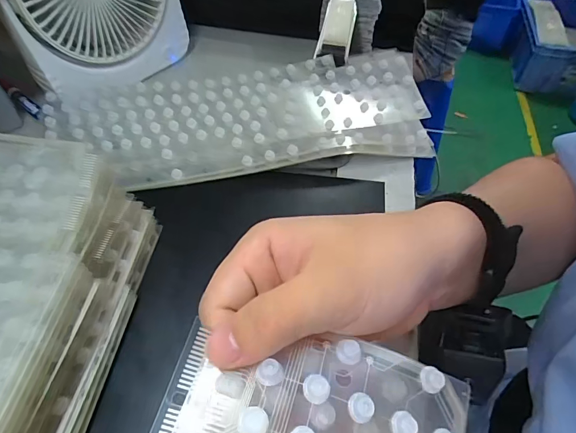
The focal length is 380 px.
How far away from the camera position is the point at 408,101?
16.43 inches

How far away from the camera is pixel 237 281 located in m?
0.170

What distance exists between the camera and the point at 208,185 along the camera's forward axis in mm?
393

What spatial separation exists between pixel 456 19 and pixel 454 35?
0.158 ft

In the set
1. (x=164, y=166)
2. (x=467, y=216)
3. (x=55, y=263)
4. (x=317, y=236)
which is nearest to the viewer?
(x=317, y=236)

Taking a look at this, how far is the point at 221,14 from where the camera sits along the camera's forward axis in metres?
0.577

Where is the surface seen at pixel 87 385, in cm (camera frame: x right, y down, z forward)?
(-13.3, 11.3, 25.6)

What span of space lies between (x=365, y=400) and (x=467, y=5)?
1.303m

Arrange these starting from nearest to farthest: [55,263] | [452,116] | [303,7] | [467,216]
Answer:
[467,216]
[55,263]
[303,7]
[452,116]

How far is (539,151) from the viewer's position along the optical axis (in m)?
1.939

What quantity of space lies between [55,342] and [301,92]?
33.2 centimetres

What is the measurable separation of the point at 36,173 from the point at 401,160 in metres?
0.333

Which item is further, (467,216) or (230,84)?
(230,84)

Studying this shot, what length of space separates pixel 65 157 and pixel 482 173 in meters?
2.368

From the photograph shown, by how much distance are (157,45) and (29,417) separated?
0.444 m

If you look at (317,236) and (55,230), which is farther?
(55,230)

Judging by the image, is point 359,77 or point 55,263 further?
point 359,77

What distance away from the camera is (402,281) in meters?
0.163

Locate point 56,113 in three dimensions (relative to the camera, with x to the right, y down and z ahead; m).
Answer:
(-0.250, -0.111, 0.414)

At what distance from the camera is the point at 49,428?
0.788 ft

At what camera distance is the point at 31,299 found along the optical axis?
0.227m

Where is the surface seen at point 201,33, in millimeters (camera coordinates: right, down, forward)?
(-133, -279, 587)

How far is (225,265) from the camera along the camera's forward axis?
6.76 inches
